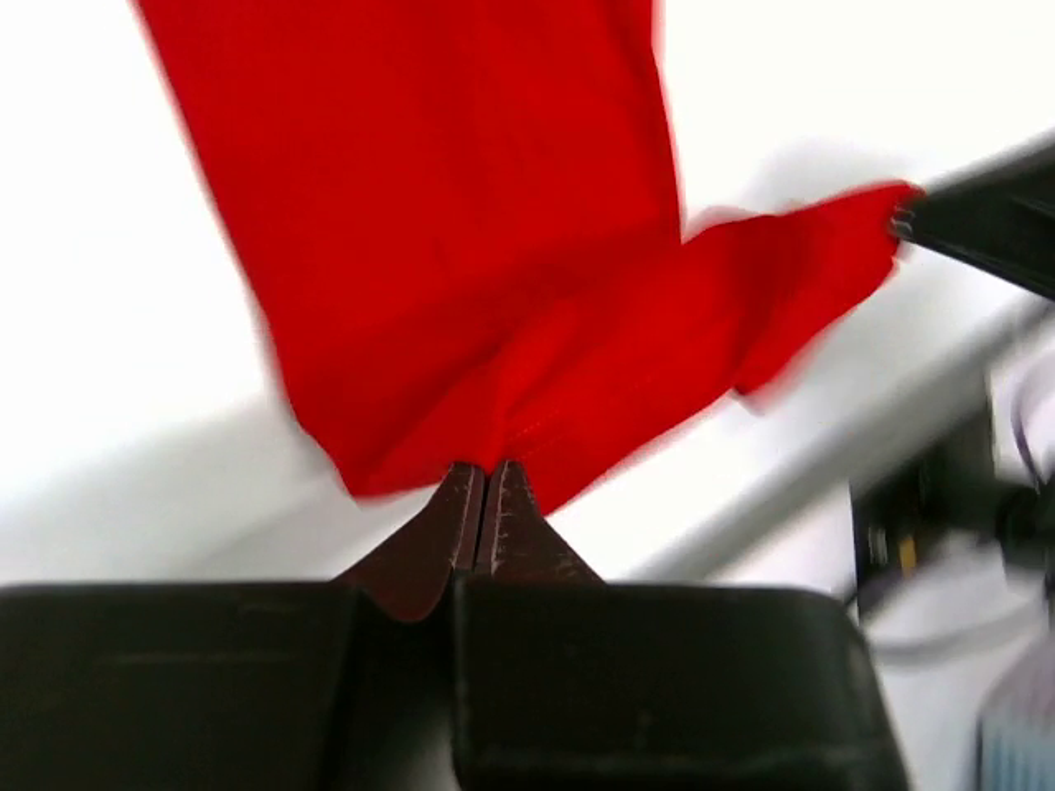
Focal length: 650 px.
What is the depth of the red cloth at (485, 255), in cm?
24.2
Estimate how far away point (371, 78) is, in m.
0.227
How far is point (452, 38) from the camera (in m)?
0.239
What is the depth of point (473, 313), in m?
0.265
